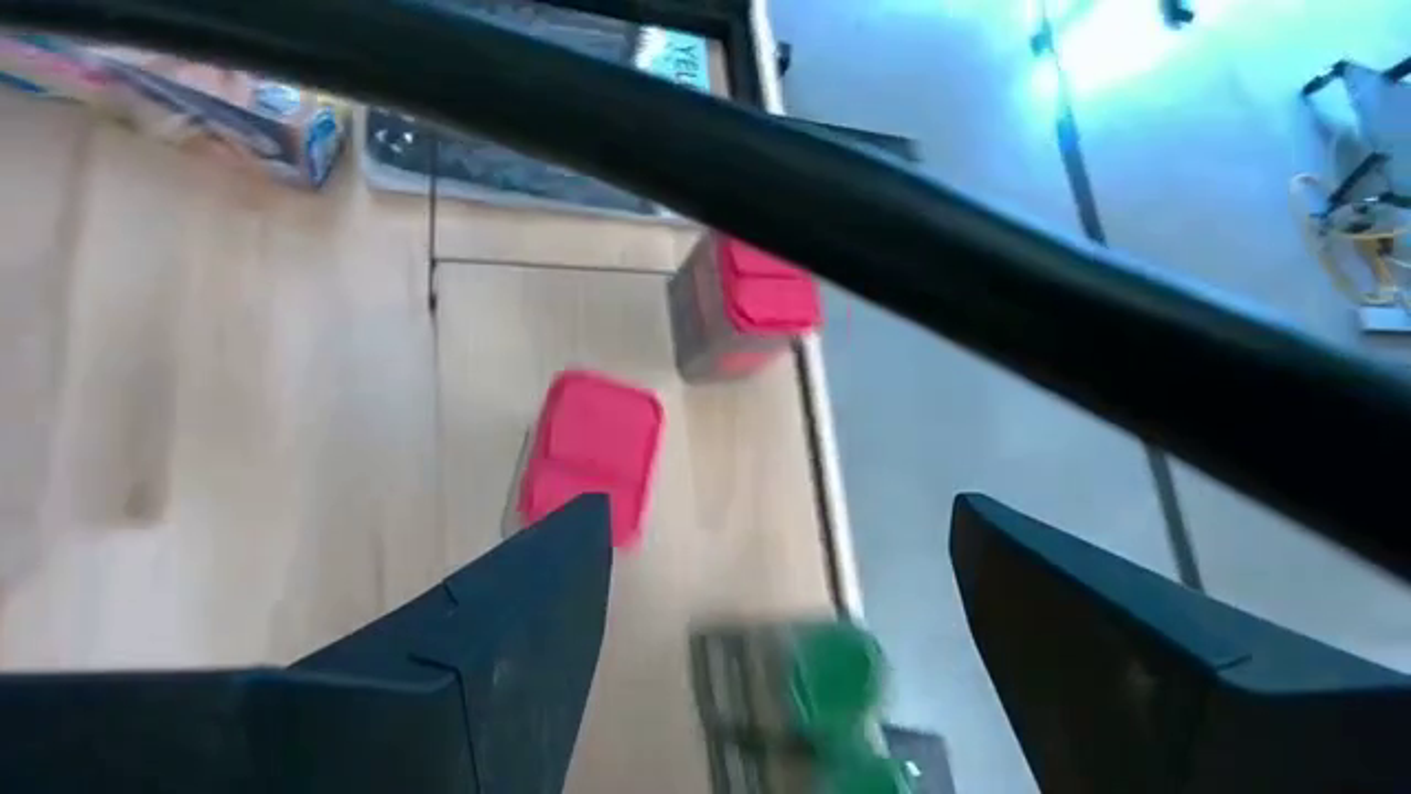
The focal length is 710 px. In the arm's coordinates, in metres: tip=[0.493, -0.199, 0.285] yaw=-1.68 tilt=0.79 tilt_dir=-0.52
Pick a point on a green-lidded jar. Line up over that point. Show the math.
Green-lidded jar: pixel (821, 671)
Spot straight below the gripper: (788, 522)
Error right in the image: about 0.086 m
Error up in the image: about -0.023 m
Image right, in the arm's axes = (cos(yaw), sin(yaw)) = (cos(-1.68), sin(-1.68)) = (-0.109, -0.994)
Image up, in the arm's axes = (-sin(yaw), cos(yaw)) = (0.994, -0.109)
Move = error right * image right + error up * image up = 0.086 * (-0.109, -0.994) + (-0.023) * (0.994, -0.109) = (-0.032, -0.083) m
New position = tip + move = (0.493, -0.199) + (-0.032, -0.083) = (0.461, -0.282) m
Length of the move = sqrt((-0.032)^2 + (-0.083)^2) = 0.089 m
Lined up before moving (within 0.02 m)? 0.089 >= 0.02, so no
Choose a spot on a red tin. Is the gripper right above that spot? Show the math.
Red tin: pixel (591, 451)
Spot straight below the gripper: (788, 522)
Error right in the image: about 0.001 m
Error up in the image: about 0.054 m
Image right, in the arm's axes = (cos(yaw), sin(yaw)) = (cos(-1.68), sin(-1.68)) = (-0.109, -0.994)
Image up, in the arm's axes = (-sin(yaw), cos(yaw)) = (0.994, -0.109)
Move = error right * image right + error up * image up = 0.001 * (-0.109, -0.994) + 0.054 * (0.994, -0.109) = (0.054, -0.007) m
New position = tip + move = (0.493, -0.199) + (0.054, -0.007) = (0.547, -0.206) m
Length of the move = sqrt(0.054^2 + (-0.007)^2) = 0.054 m
Lined up (within 0.02 m)? 0.054 >= 0.02, so no
